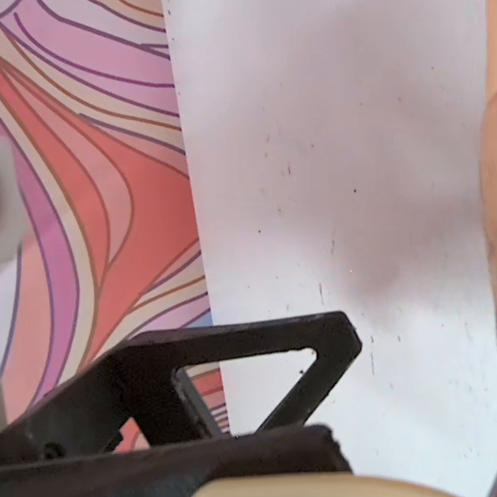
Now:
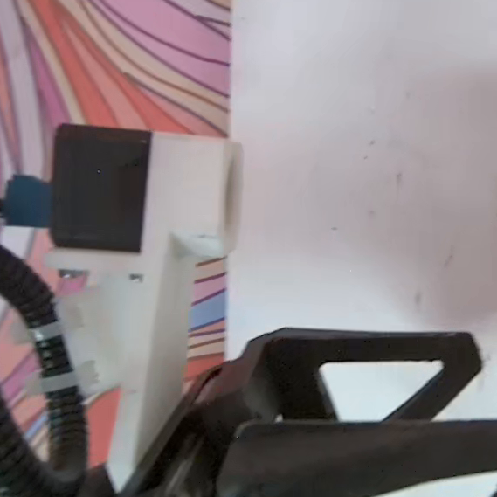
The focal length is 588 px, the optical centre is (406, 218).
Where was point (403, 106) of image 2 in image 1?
[281, 95]
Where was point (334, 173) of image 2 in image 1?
[253, 174]
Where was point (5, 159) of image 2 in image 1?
out of view
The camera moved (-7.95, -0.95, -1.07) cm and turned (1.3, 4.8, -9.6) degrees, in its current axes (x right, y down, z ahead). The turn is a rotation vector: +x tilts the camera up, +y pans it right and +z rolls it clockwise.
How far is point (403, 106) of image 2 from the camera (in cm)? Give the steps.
Same point in image 1: (281, 95)
Lens distortion: small, but non-square pixels can throw off triangulation
Depth by eye ≈ 31.5 cm
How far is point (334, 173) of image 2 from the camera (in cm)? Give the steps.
Same point in image 1: (253, 174)
Lens distortion: small
Corrected for the turn = (253, 174) rotated by (-1.3, -4.8, 9.6) degrees = (208, 157)
Shift in x = 208 - 334 = -126 px
Pixels from centre = 208 - 406 = -198 px
Depth = (focal length × move right - pixels from centre × move ahead) / shift = (588 × (-7.95) - (-198) × (-1.07)) / (-126) = (-4674.6 - 211.86) / (-126) = -4886.46 / (-126) = 38.8 cm
